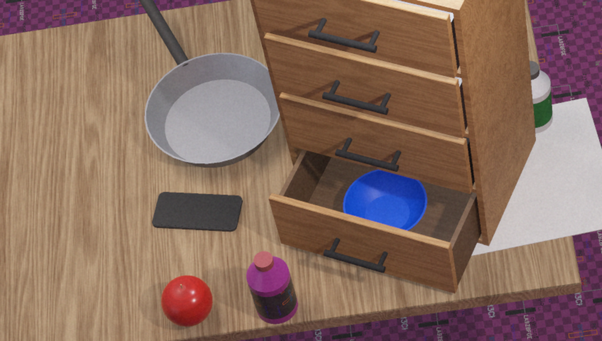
<question>What distance separates the spot at pixel (195, 89) from the camera? Report lengths in metres. Tell me briefly.</question>
<answer>Roughly 3.29 metres.</answer>
<question>Give the 3D distance separating the bottle at (272, 288) and the spot at pixel (441, 19). Report lengths in metres. Tell me briefly.</question>
<answer>roughly 0.57 metres</answer>
<question>Guess how far the spot at pixel (441, 19) is from the lens. Report lengths in metres. Tell me briefly.</question>
<answer>2.56 metres, roughly.</answer>
<question>How far is the bowl at (386, 199) from me, looking through this camera? Report lengths in metres. Answer in a sentence.</question>
<answer>Its depth is about 3.07 metres.</answer>
<question>How far does the pan at (209, 104) lie from the point of view of this shot? Report lengths in metres. Answer in a sentence.</question>
<answer>I'd say 3.26 metres.</answer>
